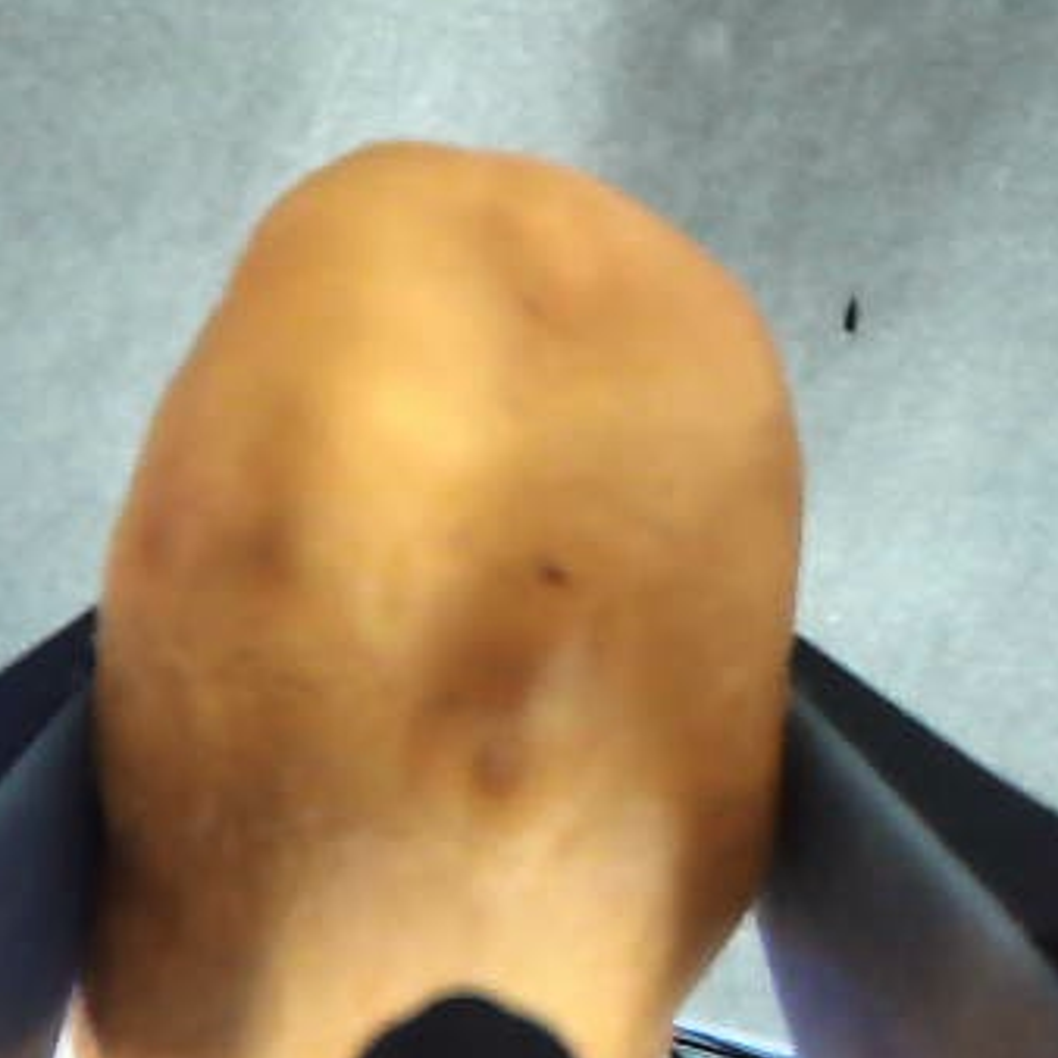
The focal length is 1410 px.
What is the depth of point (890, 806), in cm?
9.4
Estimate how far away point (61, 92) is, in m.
0.234
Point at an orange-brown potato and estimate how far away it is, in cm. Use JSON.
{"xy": [455, 568], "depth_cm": 8.8}
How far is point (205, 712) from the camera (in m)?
0.090
